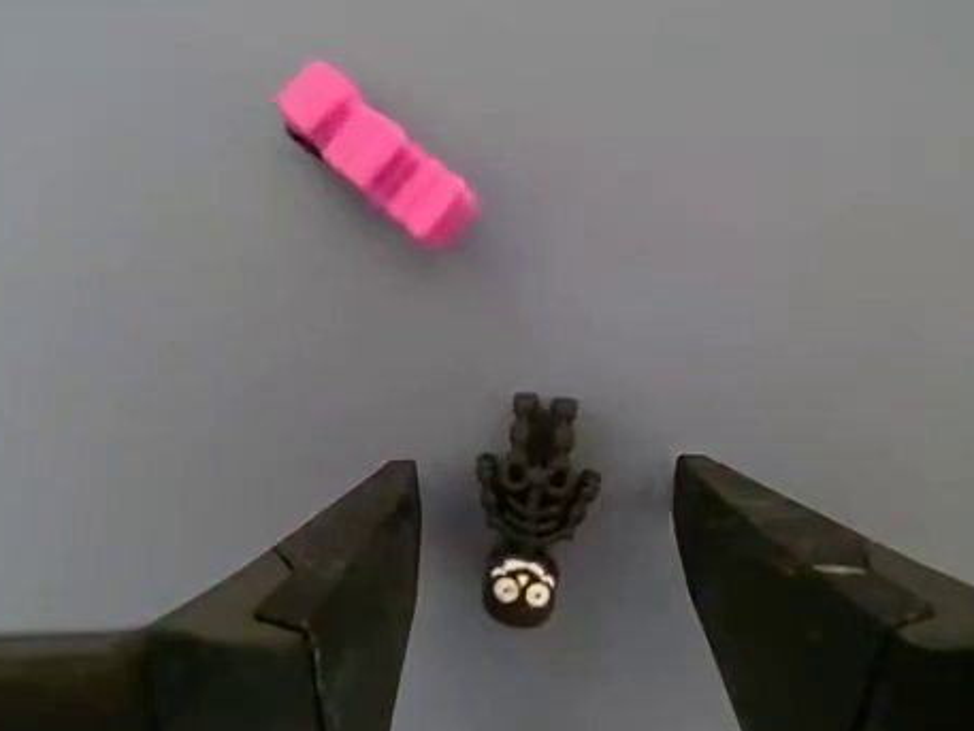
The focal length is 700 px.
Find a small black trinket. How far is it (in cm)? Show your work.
Pixel: (540, 493)
Edges: (539, 397), (539, 625)
Span in pixels = 625 − 397 = 228 px
Actual span ≈ 3.4 cm
Depth = focal length × actual span ÷ span in pixels = 700 × 3.4 ÷ 228 = 10.4 cm
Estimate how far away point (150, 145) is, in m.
0.117
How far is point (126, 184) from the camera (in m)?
0.117
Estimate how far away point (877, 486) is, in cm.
11.0
